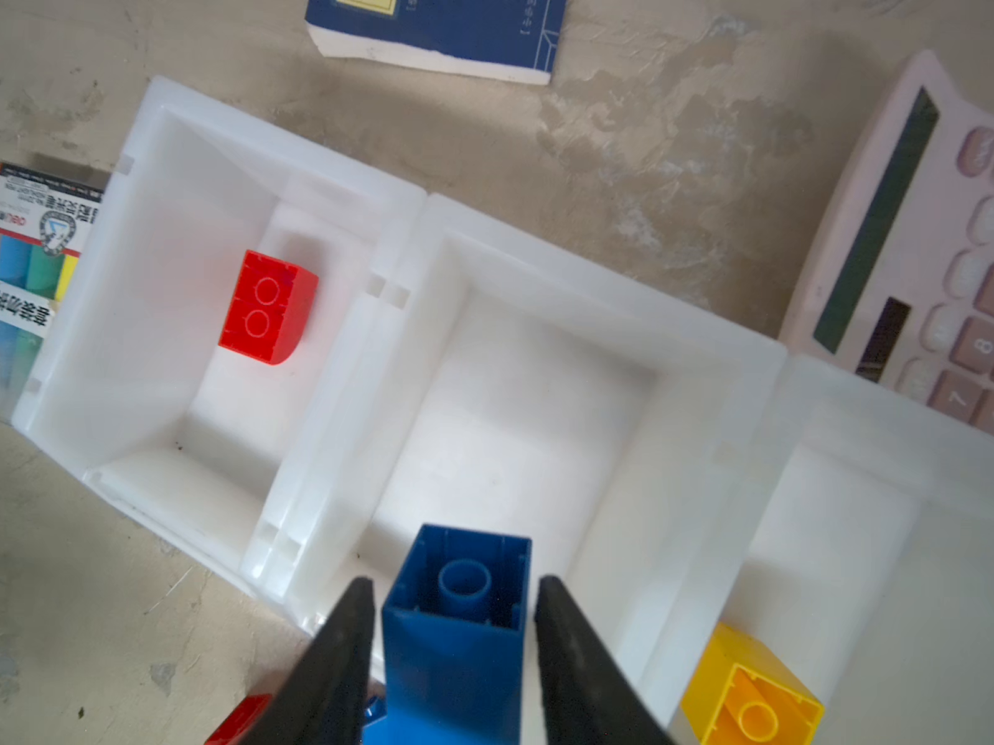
1. Which would a vertical shutter slit moving right-to-left across the frame expose last, the red brick seen at column 267, row 308 or the yellow brick seen at column 750, row 691?
the red brick
2. Towing the yellow brick seen at column 750, row 691 and the blue brick seen at column 457, row 620 away from the lens together, is the yellow brick seen at column 750, row 691 the trailing one?
no
3. From the camera's view, to which side is the red brick seen at column 267, row 308 displaced from the gripper, left or right?
left
4. If the yellow brick seen at column 750, row 691 tows the blue brick seen at column 457, row 620 behind it, which way is the pair heading in the image, right or left?
right
5. Would a depth camera at this viewpoint give the blue brick seen at column 457, row 620 a lesser depth reading than the yellow brick seen at column 750, row 691?
yes
